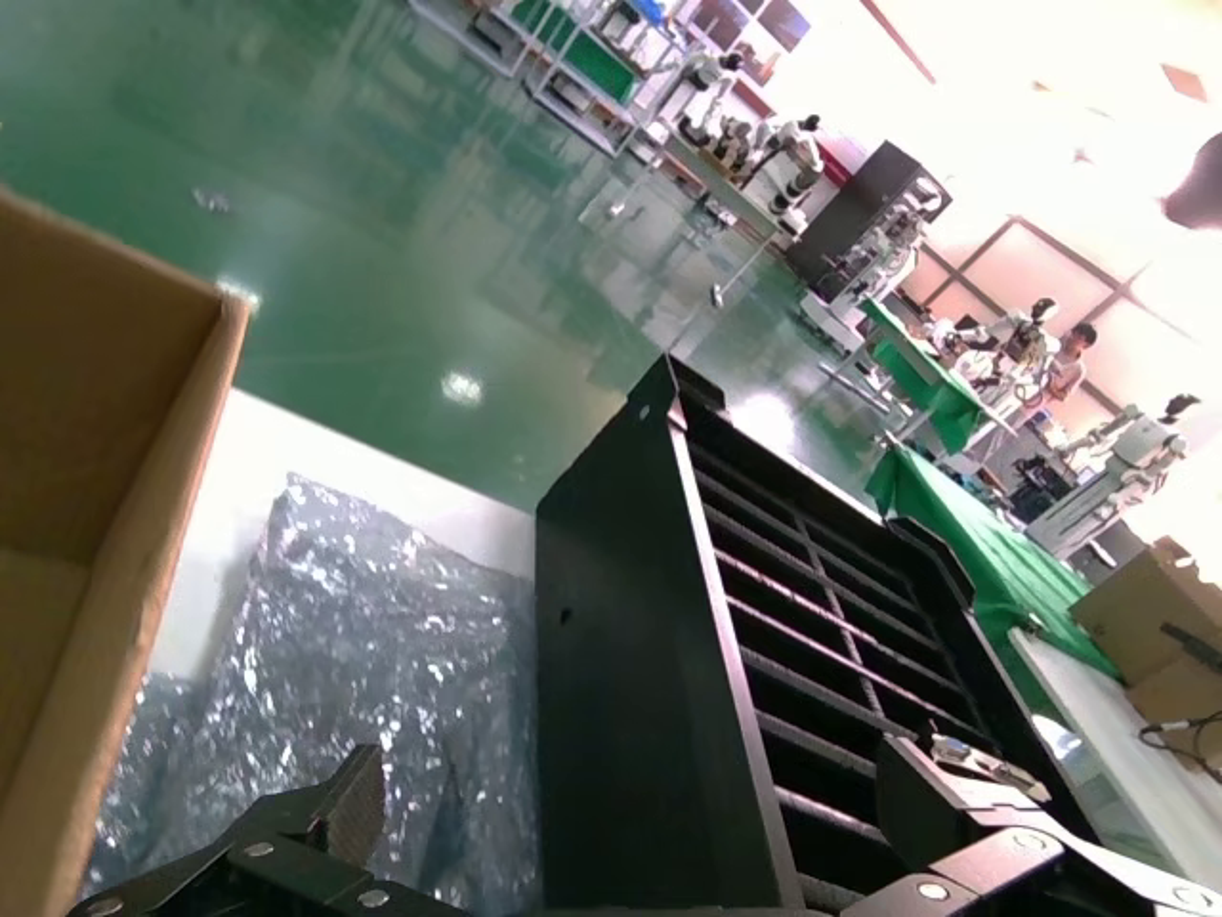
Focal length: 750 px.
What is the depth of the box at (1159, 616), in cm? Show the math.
Physical size ≈ 24.3 cm
Edge pixels: (1108, 656), (1202, 583)
Size in pixels = √((1202 - 1108)² + (656 - 583)²) = 119 px
Distance = focal length · physical size / size in pixels = 750 · 24.3 / 119 = 153.2 cm
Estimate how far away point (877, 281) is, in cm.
641.9
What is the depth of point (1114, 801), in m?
1.181
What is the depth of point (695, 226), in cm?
654.8
